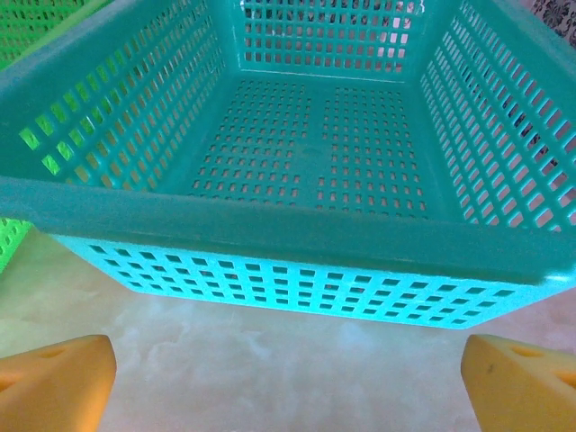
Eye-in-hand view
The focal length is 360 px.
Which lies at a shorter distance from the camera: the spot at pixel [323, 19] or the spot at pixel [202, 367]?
The spot at pixel [202, 367].

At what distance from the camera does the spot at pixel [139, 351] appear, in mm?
About 174 millimeters.

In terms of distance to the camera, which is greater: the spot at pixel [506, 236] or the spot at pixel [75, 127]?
The spot at pixel [75, 127].

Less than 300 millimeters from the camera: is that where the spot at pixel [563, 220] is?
Yep.

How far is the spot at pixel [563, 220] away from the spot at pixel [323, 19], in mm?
About 279 millimeters.

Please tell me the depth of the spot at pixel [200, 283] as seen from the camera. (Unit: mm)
About 155 millimeters.

